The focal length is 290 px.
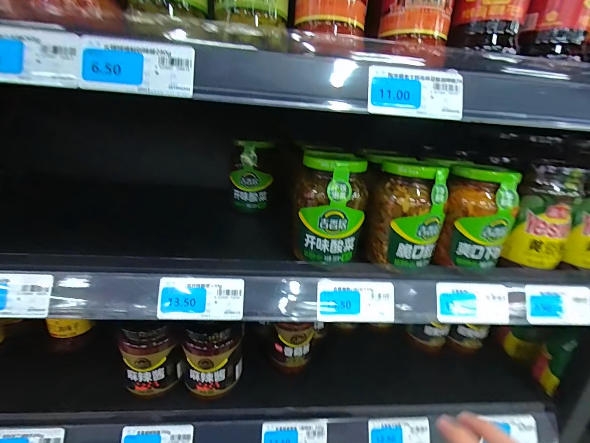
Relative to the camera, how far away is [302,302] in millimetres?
291

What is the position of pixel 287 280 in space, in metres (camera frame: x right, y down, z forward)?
(-0.008, 0.059, 0.292)

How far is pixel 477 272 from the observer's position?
1.040 ft

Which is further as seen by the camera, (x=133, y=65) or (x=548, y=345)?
(x=548, y=345)

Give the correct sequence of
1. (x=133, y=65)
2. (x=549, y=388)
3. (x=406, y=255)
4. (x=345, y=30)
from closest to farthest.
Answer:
(x=133, y=65), (x=345, y=30), (x=406, y=255), (x=549, y=388)

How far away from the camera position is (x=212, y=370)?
0.35m

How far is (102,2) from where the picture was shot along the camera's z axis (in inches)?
8.56

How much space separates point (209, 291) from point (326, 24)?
257 mm

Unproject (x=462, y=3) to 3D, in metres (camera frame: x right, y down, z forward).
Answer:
(0.145, -0.189, 0.253)

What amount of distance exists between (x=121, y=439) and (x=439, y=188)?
44.4 centimetres

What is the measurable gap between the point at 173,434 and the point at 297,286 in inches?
9.53

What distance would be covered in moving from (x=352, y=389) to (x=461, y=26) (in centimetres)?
53.5

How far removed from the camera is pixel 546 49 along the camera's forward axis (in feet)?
0.89

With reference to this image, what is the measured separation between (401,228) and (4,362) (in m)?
0.54

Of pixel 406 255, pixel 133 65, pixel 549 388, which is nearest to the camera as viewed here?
pixel 133 65

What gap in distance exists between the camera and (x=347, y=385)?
20.08 inches

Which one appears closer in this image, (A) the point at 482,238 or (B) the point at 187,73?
(B) the point at 187,73

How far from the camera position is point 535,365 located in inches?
18.42

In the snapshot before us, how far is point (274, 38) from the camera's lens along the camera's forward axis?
233 mm

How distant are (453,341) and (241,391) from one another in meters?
0.35

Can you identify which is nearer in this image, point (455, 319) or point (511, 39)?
point (511, 39)

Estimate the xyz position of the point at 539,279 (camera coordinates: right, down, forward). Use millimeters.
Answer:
(269, 64, 321)

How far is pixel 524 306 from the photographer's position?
314 millimetres
